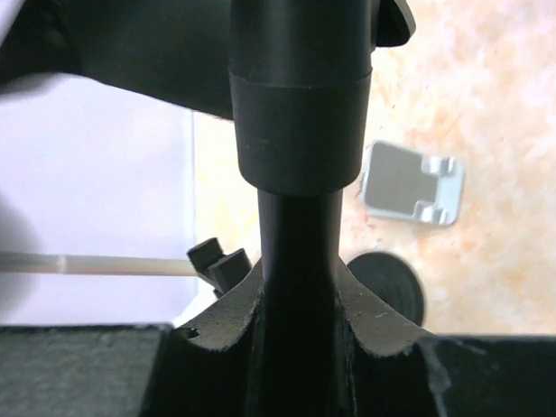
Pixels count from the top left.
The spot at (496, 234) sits 34.7 cm from the camera.
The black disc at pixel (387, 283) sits 40.6 cm from the camera.
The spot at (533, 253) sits 32.2 cm from the camera.
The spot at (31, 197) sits 61.0 cm from the camera.
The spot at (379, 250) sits 43.8 cm from the camera.
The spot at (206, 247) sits 32.6 cm from the camera.
